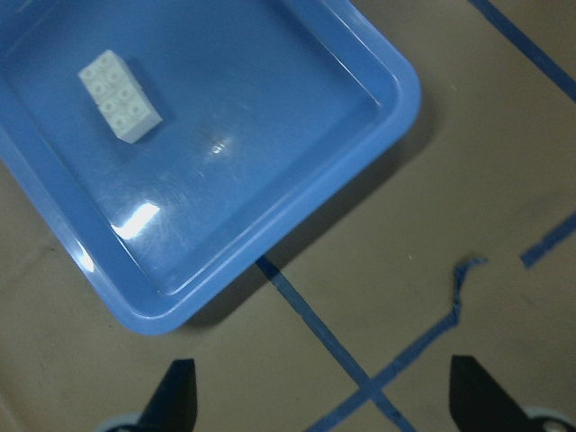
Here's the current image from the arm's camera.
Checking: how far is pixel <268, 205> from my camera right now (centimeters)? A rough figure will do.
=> 31
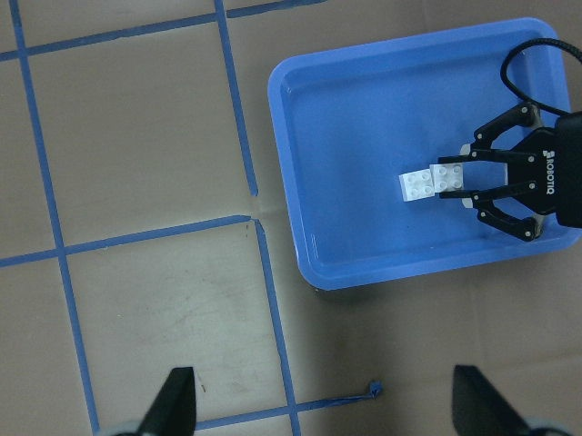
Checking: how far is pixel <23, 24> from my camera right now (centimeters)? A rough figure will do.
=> 50
